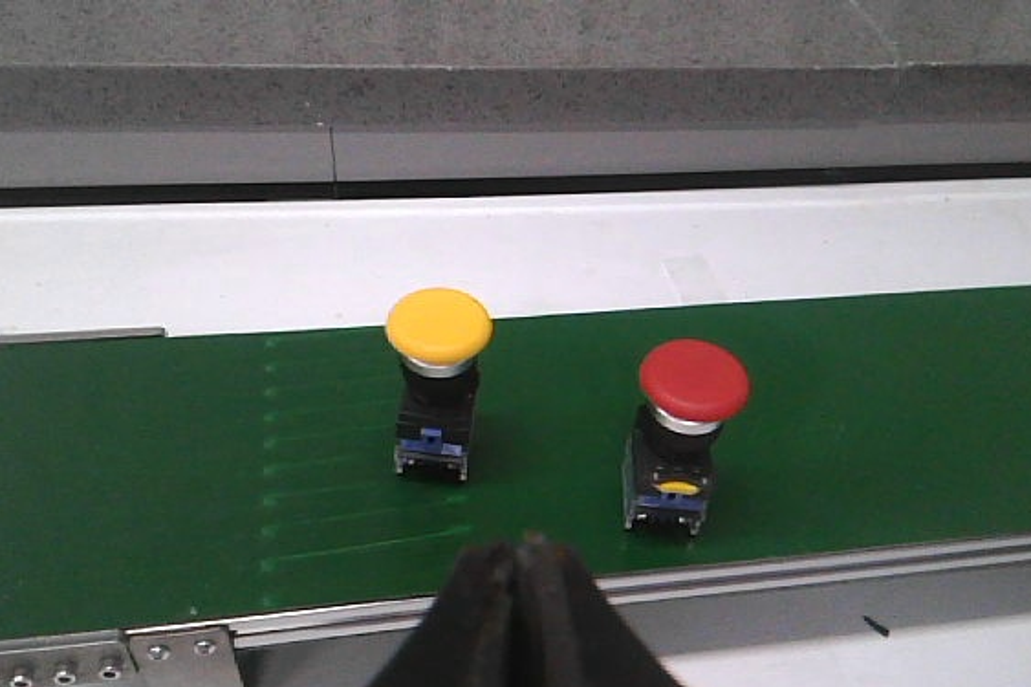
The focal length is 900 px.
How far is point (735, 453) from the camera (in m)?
0.39
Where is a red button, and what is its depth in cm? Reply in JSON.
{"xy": [689, 376], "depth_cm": 31.6}
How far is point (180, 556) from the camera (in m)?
0.33
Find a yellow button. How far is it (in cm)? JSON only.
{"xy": [436, 325], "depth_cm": 31.9}
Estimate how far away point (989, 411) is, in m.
0.41
